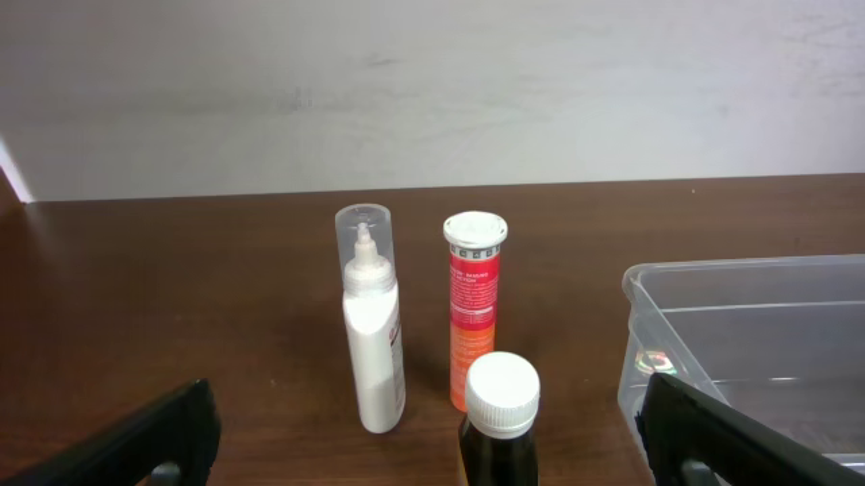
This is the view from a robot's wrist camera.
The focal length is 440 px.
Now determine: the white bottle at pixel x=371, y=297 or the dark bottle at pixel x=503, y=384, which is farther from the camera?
That would be the white bottle.
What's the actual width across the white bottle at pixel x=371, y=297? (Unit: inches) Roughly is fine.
About 1 in, judging by the image.
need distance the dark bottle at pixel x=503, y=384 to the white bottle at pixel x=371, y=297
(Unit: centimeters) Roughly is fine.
roughly 10 cm
